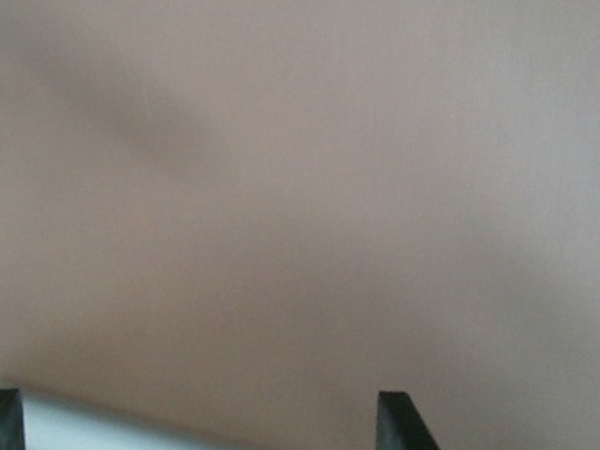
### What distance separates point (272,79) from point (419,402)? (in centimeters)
Approximately 22.8 cm.

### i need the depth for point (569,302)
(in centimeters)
Roughly 38.4 cm from the viewpoint.

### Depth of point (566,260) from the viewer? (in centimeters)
That's 37.5 cm.

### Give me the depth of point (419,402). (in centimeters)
Maybe 40.3 cm.

